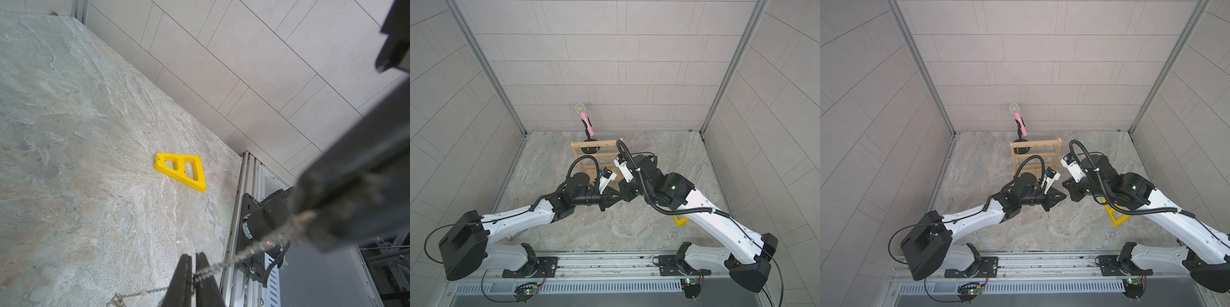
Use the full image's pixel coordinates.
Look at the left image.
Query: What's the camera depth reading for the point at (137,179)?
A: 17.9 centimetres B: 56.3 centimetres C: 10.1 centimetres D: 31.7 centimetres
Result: D
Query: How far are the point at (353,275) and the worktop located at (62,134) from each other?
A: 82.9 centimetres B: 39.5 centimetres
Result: A
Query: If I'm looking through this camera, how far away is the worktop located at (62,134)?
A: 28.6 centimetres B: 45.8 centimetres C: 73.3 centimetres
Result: A
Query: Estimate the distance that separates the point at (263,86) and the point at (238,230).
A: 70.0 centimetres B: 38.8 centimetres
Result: B
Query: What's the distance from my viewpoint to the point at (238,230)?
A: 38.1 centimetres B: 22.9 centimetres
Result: A
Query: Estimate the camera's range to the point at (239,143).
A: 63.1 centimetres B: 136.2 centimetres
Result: A
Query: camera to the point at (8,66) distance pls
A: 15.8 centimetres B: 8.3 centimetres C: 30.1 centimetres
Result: C
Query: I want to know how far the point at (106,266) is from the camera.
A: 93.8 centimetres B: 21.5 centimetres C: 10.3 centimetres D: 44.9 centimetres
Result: B
